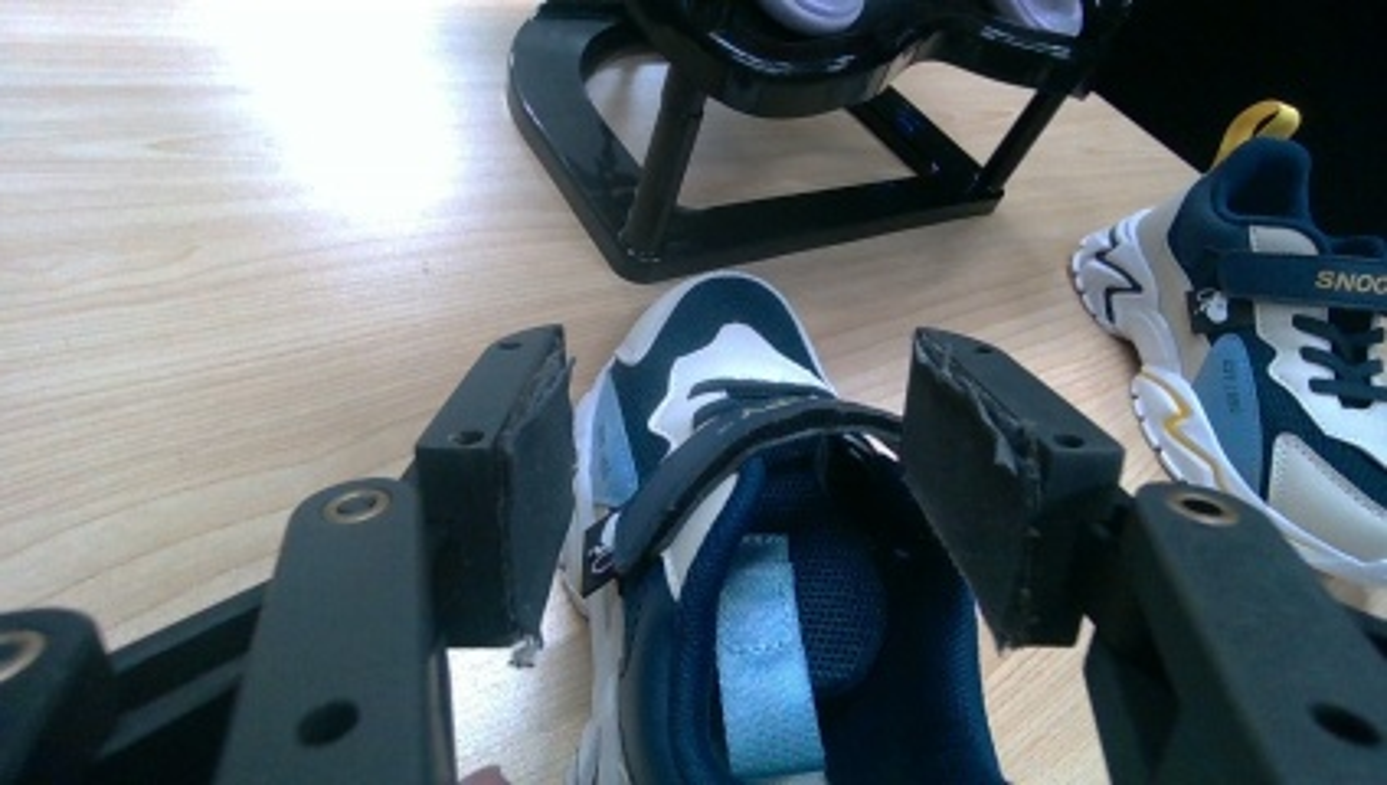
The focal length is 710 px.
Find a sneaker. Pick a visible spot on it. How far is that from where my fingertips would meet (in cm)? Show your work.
Where the fingertips would meet: pixel (757, 433), depth ≈ 11.2 cm
Sneaker: pixel (1241, 296), depth ≈ 31.4 cm
Forward = object depth - fingertip depth = 31.4 - 11.2 = 20.2 cm
Right of the fingertips ≈ 23.6 cm
Down from the fingertips ≈ -4.9 cm
Total distance = √(forward² + right² + down²) = √(20.2² + 23.6² + (-4.9)²) = 31.4 cm
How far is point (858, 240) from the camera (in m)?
0.37
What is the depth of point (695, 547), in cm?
14.1
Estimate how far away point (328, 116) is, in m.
0.31
